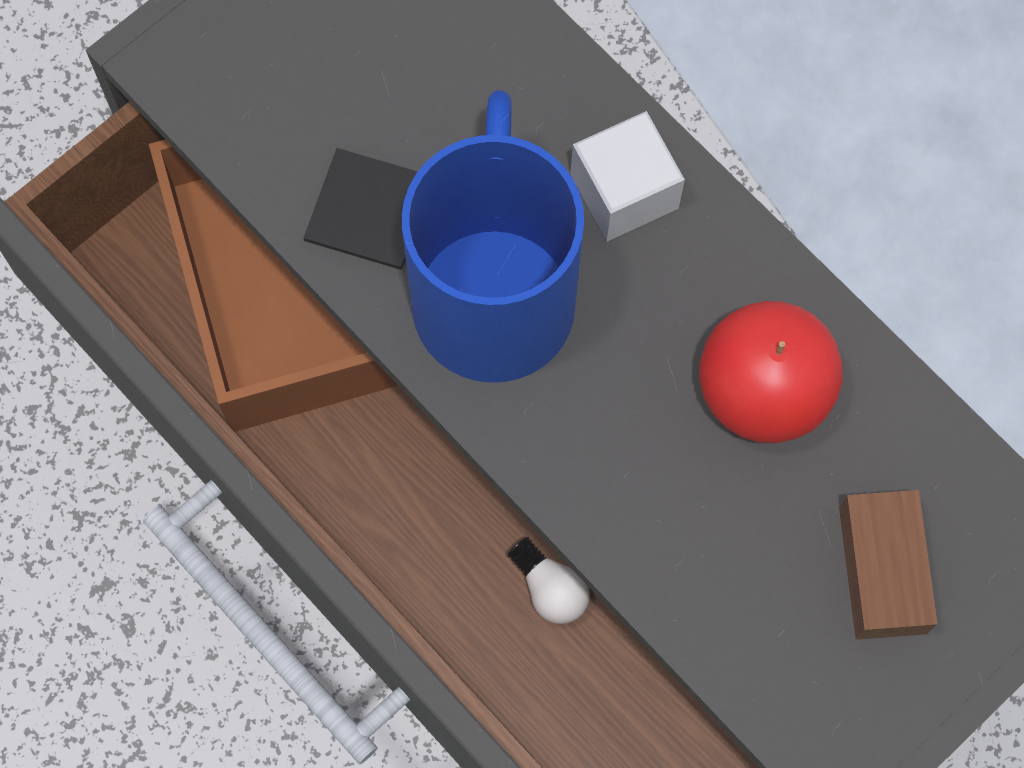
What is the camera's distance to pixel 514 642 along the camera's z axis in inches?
38.94

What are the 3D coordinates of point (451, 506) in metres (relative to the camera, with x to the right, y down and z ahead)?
(-0.029, 0.059, 1.008)

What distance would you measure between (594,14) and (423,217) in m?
0.393

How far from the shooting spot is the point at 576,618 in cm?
97.8

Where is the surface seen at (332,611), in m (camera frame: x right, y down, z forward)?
(-0.080, 0.101, 0.933)

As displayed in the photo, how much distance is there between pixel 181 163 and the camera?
3.381ft

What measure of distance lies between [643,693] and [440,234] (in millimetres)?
241

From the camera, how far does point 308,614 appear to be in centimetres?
111.8

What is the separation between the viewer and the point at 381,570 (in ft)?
3.278

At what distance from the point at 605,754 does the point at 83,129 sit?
19.10 inches

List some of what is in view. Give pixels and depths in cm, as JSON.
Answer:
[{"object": "mug", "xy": [492, 247], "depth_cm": 92.9}]

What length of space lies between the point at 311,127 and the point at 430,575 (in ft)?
0.719

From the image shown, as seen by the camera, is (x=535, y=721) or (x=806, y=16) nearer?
(x=535, y=721)

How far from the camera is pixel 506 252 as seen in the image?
0.929m

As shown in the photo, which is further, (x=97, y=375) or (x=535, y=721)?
(x=97, y=375)

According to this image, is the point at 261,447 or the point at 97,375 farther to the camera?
the point at 97,375

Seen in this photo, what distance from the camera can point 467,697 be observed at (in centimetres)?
90.5

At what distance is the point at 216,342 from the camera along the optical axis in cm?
102.5
